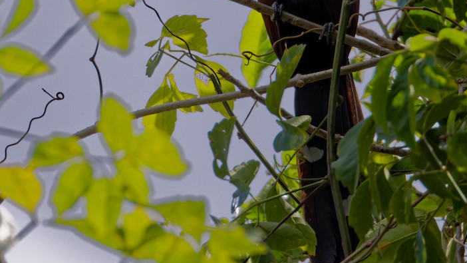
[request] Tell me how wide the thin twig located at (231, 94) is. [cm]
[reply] 0.8cm
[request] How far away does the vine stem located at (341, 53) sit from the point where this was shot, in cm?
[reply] 99.4cm
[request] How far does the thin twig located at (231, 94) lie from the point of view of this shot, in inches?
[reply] 47.6in
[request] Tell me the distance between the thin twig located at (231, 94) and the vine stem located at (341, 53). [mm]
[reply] 240mm
